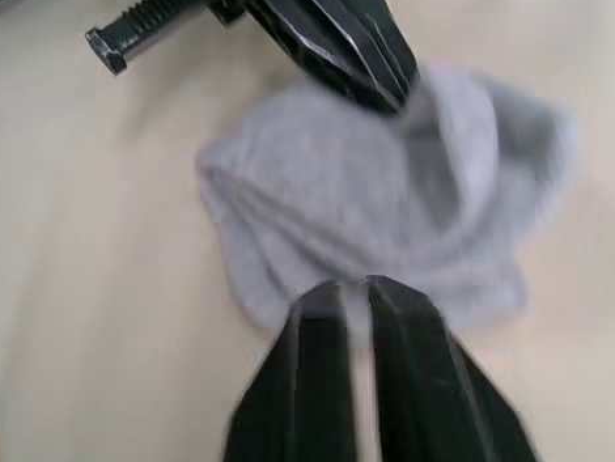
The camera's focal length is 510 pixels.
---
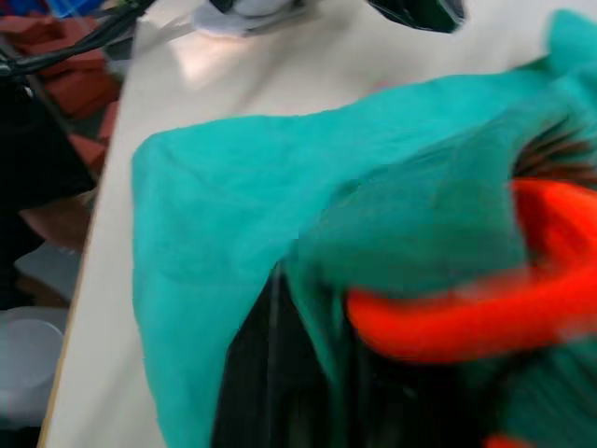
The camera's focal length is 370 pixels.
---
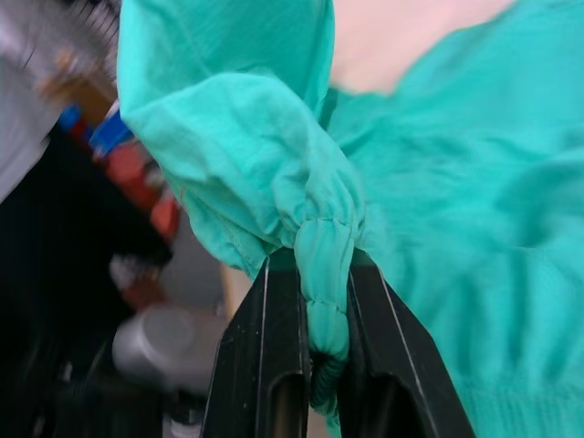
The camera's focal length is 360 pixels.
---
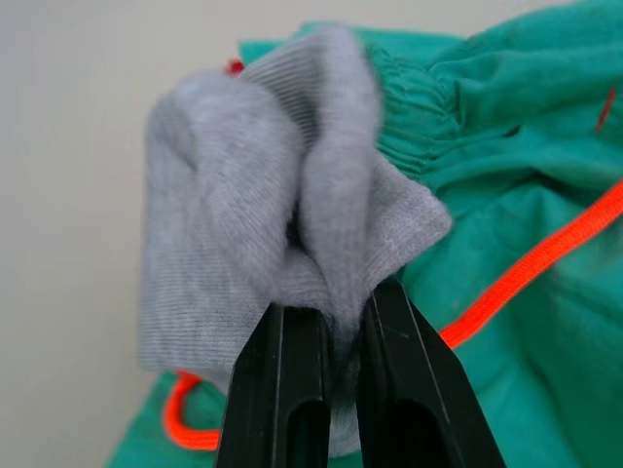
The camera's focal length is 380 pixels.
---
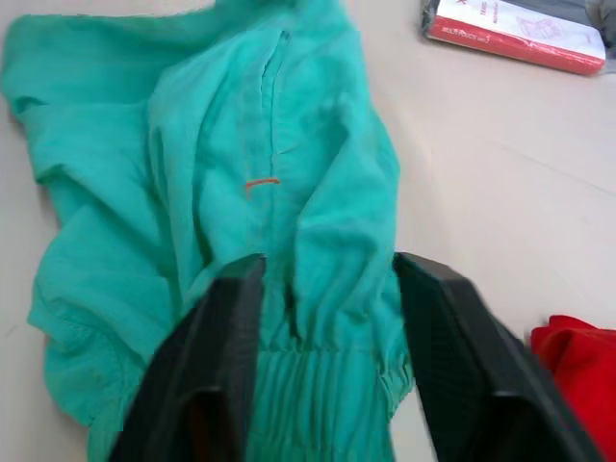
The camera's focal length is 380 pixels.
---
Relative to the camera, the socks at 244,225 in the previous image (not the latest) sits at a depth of 67 mm.
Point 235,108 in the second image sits 226 mm from the camera.
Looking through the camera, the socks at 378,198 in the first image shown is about 140 mm away.
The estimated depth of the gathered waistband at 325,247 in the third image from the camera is 73 mm.
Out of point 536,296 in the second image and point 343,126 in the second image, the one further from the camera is point 343,126 in the second image.
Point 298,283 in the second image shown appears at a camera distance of 70 mm.
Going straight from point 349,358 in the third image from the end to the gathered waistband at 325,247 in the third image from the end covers 22 mm.
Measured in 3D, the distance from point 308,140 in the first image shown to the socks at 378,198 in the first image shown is 31 mm.
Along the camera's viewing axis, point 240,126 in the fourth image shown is 77 mm out.
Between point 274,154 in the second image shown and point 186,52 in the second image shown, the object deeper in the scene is point 186,52 in the second image shown.
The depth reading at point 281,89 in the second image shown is 229 mm.
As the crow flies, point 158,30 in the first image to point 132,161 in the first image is 52 mm.
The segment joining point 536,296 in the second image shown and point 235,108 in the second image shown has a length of 199 mm.
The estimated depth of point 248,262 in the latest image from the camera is 86 mm.
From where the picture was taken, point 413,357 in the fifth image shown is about 85 mm away.
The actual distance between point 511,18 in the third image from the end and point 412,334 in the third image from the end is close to 299 mm.
